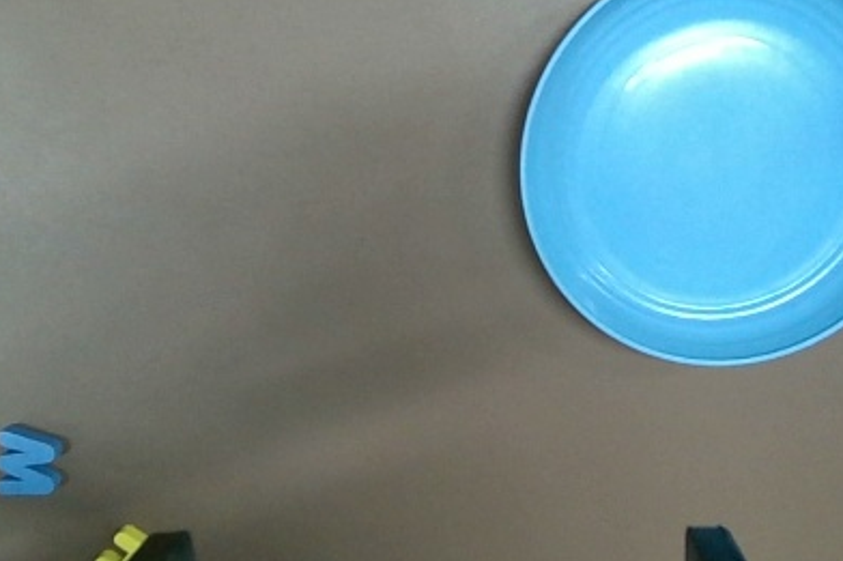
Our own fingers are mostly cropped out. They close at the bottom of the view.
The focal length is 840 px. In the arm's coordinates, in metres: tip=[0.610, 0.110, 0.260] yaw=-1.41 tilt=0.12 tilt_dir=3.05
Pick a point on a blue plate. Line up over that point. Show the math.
Blue plate: at (734, 138)
Going straight down, the gripper lands at: (485, 235)
Gap right in the picture ≈ 0.122 m
Gap up in the picture ≈ 0.048 m
Picture right, in the arm's axes = (cos(yaw), sin(yaw)) = (cos(-1.41), sin(-1.41)) = (0.160, -0.987)
Picture up, in the arm's axes = (-sin(yaw), cos(yaw)) = (0.987, 0.160)
Move = gap right · picture right + gap up · picture up = 0.122 · (0.160, -0.987) + 0.048 · (0.987, 0.160) = (0.067, -0.113) m
New position = tip + move = (0.610, 0.110) + (0.067, -0.113) = (0.677, -0.003) m
Length of the move = √(0.067² + (-0.113)²) = 0.131 m
Lined up before moving (within 0.02 m)? 0.131 ≥ 0.02, so no
